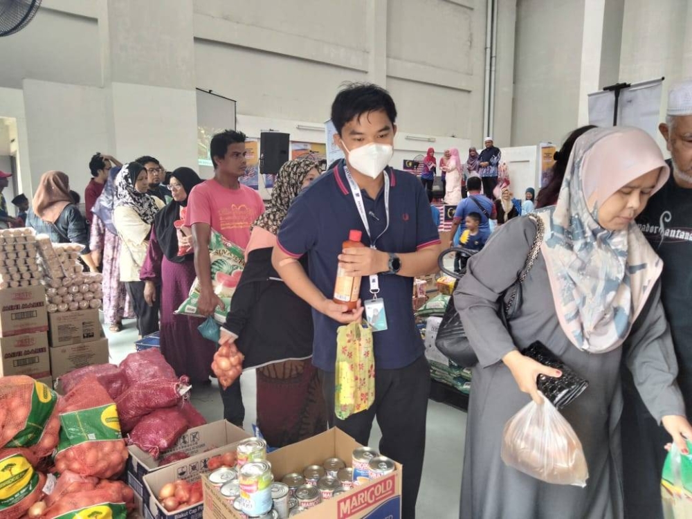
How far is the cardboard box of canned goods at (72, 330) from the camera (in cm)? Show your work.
Opposite edges: (49, 331), (101, 324)
Physical size: about 33.1 cm
Size in pixels = sqrt((101 - 49)^2 + (331 - 324)^2) = 52 px
Focal length: about 460 px
Distance = focal length * physical size / size in pixels = 460 * 33.1 / 52 = 292.8 cm
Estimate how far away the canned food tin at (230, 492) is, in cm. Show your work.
Opposite edges: (231, 480), (231, 503)
Physical size: about 5.9 cm
Size in pixels = 503 - 480 = 23 px
Distance = focal length * physical size / size in pixels = 460 * 5.9 / 23 = 118.0 cm
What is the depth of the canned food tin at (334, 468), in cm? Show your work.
Opposite edges: (340, 458), (326, 474)
Physical size: about 6.4 cm
Size in pixels = sqrt((340 - 326)^2 + (474 - 458)^2) = 21 px
Distance = focal length * physical size / size in pixels = 460 * 6.4 / 21 = 140.2 cm
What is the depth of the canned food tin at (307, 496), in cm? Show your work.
Opposite edges: (294, 496), (320, 496)
Physical size: about 6.8 cm
Size in pixels = 320 - 294 = 26 px
Distance = focal length * physical size / size in pixels = 460 * 6.8 / 26 = 120.3 cm
